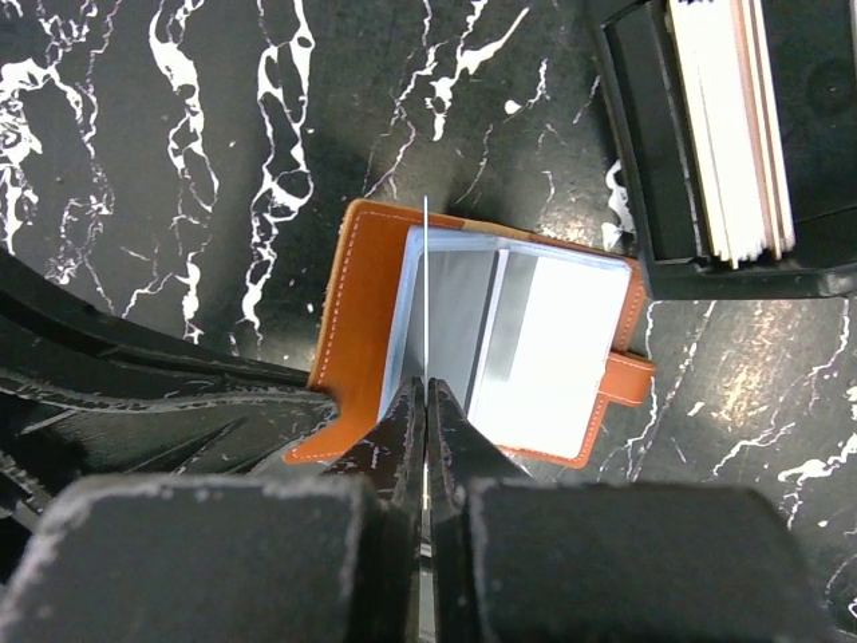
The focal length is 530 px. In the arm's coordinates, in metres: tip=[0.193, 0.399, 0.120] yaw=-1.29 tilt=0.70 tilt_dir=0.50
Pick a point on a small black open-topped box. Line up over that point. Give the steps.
Small black open-topped box: at (810, 40)
Going straight down, the gripper lands at: (451, 356)
Error right in the image ≈ 0.135 m
Error up in the image ≈ 0.119 m
Image right, in the arm's axes = (cos(yaw), sin(yaw)) = (cos(-1.29), sin(-1.29)) = (0.277, -0.961)
Image up, in the arm's axes = (-sin(yaw), cos(yaw)) = (0.961, 0.277)
Move = error right · image right + error up · image up = 0.135 · (0.277, -0.961) + 0.119 · (0.961, 0.277) = (0.152, -0.097) m
New position = tip + move = (0.193, 0.399) + (0.152, -0.097) = (0.345, 0.302) m
Length of the move = √(0.152² + (-0.097)²) = 0.180 m
Already lined up (within 0.02 m)? 0.180 ≥ 0.02, so no
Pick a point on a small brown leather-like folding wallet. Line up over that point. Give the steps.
Small brown leather-like folding wallet: at (350, 365)
Going straight down, the gripper lands at: (451, 356)
Error right in the image ≈ -0.034 m
Error up in the image ≈ 0.000 m
Image right, in the arm's axes = (cos(yaw), sin(yaw)) = (cos(-1.29), sin(-1.29)) = (0.277, -0.961)
Image up, in the arm's axes = (-sin(yaw), cos(yaw)) = (0.961, 0.277)
Move = error right · image right + error up · image up = -0.034 · (0.277, -0.961) + 0.000 · (0.961, 0.277) = (-0.009, 0.033) m
New position = tip + move = (0.193, 0.399) + (-0.009, 0.033) = (0.184, 0.432) m
Length of the move = √((-0.009)² + 0.033²) = 0.034 m
Already lined up (within 0.02 m)? 0.034 ≥ 0.02, so no
